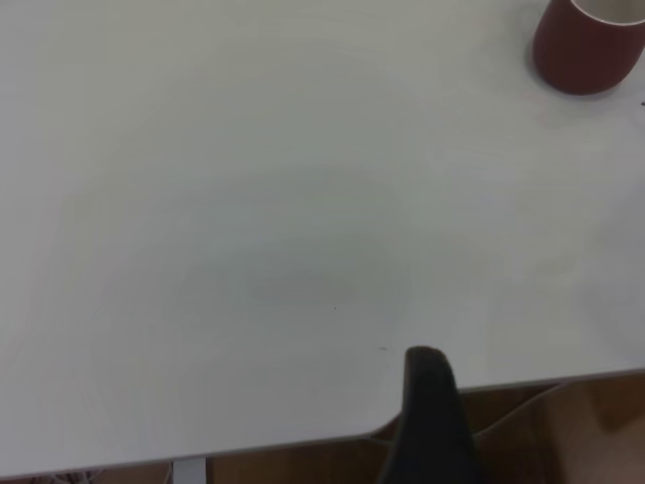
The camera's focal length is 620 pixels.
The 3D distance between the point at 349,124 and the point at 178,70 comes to 6.7 inches.
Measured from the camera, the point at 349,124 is 22.1 inches away.
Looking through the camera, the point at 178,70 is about 23.1 inches away.
